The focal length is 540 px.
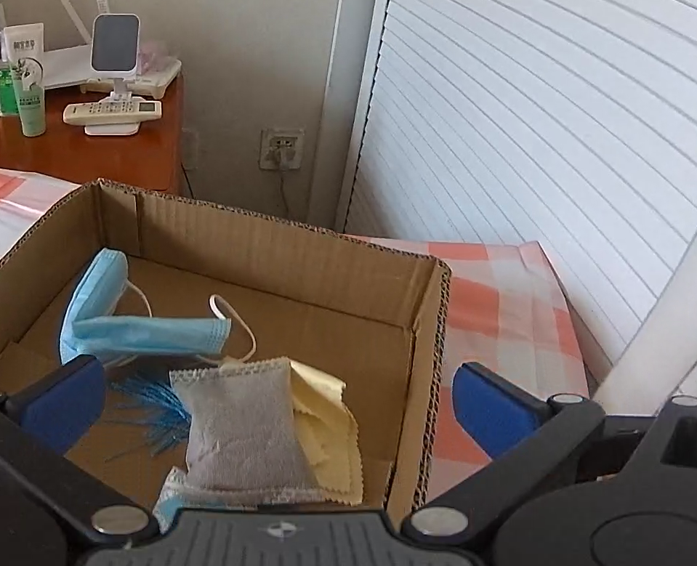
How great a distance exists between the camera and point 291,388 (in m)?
0.285

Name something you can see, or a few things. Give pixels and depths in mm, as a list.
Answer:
- yellow cloth [329, 416]: 286 mm

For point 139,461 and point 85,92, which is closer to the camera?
point 139,461

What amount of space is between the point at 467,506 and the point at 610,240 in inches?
15.42

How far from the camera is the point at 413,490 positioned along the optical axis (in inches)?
8.38

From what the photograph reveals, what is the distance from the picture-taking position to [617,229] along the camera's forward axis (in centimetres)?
39.4

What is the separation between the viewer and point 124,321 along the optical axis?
0.839 feet

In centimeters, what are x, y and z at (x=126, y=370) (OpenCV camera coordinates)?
(-12.6, 5.2, 29.2)

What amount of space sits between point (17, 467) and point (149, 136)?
0.656 meters

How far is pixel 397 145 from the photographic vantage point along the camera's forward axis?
826 millimetres

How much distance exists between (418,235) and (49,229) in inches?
21.75

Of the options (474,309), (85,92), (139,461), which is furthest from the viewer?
(85,92)

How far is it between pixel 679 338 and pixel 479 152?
1.178 ft

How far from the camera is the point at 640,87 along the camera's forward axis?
13.70 inches

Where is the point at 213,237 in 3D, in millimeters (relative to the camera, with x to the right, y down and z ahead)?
(-90, -30, 354)

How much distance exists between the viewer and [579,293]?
44.3 centimetres

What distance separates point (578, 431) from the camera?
8.9 centimetres

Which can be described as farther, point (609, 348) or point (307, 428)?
point (609, 348)
